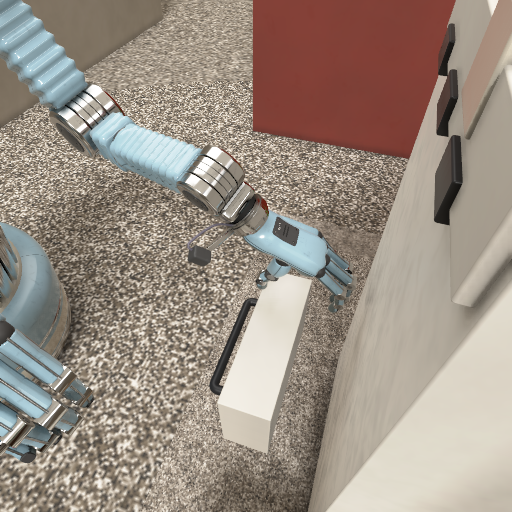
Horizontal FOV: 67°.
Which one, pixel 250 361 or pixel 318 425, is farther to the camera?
pixel 318 425

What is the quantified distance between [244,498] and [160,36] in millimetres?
2691

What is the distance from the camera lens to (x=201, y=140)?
5.566ft

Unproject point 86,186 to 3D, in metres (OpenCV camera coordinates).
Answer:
(-0.651, -0.267, 1.475)

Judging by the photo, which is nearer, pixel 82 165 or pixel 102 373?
pixel 102 373

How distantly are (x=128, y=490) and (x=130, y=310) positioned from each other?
1.496ft

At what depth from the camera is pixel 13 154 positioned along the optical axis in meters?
1.616

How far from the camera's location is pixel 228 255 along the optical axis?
1.241 meters

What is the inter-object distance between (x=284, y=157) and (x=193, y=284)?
29.18 inches

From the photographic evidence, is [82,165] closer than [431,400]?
No

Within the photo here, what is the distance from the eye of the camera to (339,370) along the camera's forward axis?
0.862 meters

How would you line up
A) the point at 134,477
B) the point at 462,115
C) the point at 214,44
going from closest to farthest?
the point at 462,115 < the point at 134,477 < the point at 214,44

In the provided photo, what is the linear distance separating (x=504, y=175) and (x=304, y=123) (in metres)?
1.597

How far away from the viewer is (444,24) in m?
1.244

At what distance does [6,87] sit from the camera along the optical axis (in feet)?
5.698

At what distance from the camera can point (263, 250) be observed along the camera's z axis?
1.757 ft

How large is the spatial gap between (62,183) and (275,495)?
51.41 inches

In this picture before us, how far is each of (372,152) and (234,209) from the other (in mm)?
1307

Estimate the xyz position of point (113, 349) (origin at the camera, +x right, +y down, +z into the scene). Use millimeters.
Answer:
(-377, 247, 1015)

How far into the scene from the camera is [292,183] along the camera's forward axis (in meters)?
1.495

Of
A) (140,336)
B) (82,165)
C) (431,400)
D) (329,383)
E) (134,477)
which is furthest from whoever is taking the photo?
(82,165)

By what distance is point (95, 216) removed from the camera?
1361 millimetres

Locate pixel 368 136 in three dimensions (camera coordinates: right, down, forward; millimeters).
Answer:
(467, -497, 1595)
